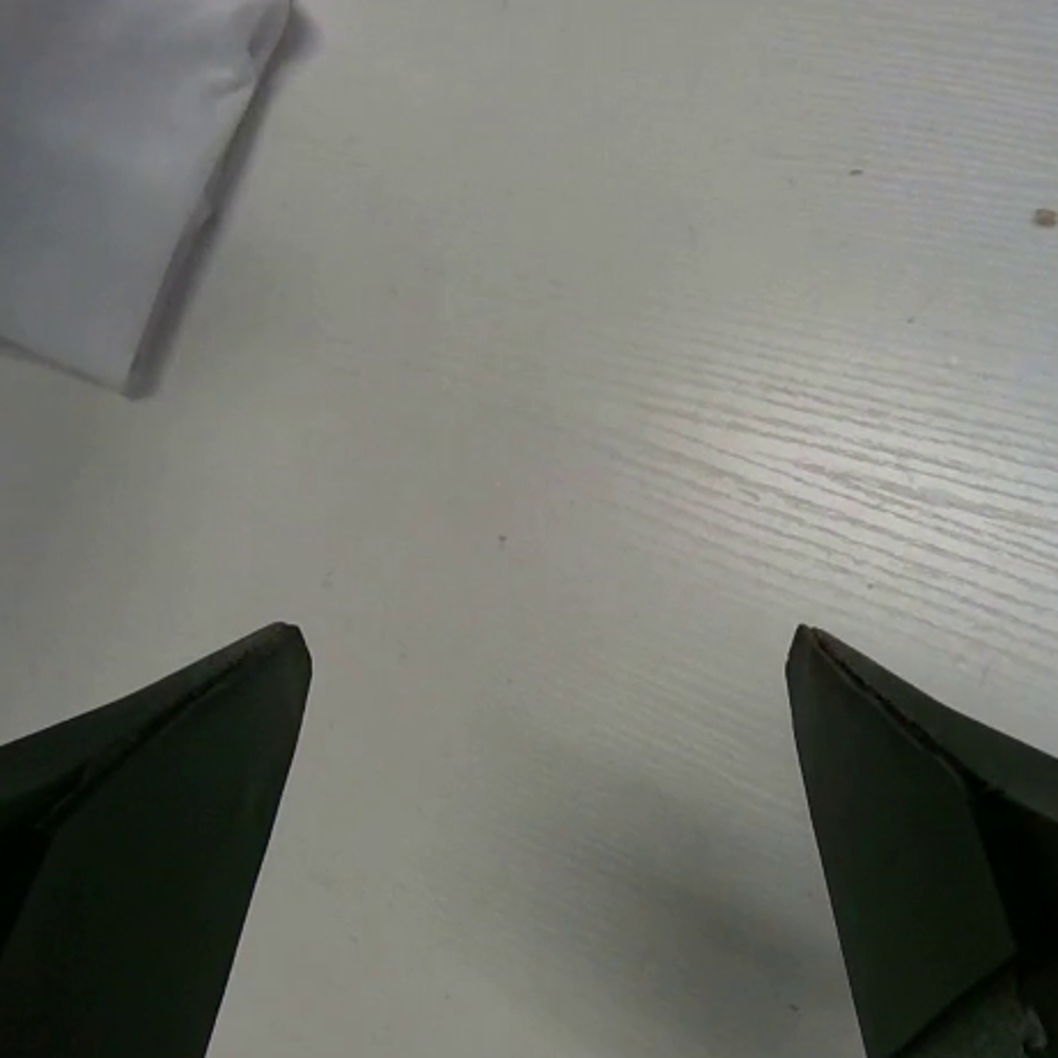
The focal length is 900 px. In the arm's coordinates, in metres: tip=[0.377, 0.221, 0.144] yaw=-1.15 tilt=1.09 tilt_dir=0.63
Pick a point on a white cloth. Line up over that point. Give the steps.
White cloth: pixel (40, 129)
Where the gripper would land: (721, 672)
Gap right in the image ≈ -0.257 m
Gap up in the image ≈ 0.209 m
Image right, in the arm's axes = (cos(yaw), sin(yaw)) = (cos(-1.15), sin(-1.15)) = (0.408, -0.913)
Image up, in the arm's axes = (-sin(yaw), cos(yaw)) = (0.913, 0.408)
Move = gap right × image right + gap up × image up = -0.257 × (0.408, -0.913) + 0.209 × (0.913, 0.408) = (0.086, 0.320) m
New position = tip + move = (0.377, 0.221) + (0.086, 0.320) = (0.463, 0.541) m
Length of the move = √(0.086² + 0.320²) = 0.331 m
Lined up already (within 0.02 m)? 0.331 ≥ 0.02, so no
